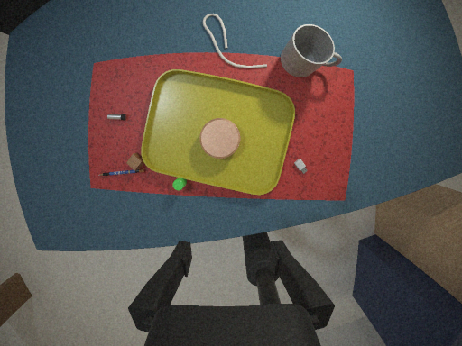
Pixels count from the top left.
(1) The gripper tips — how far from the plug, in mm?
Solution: 352 mm
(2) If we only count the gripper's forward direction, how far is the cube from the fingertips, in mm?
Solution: 296 mm
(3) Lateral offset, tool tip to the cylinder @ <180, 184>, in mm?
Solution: left by 107 mm
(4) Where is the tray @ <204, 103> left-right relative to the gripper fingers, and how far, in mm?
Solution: left by 56 mm
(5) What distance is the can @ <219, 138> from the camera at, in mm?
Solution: 437 mm
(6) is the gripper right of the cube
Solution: yes
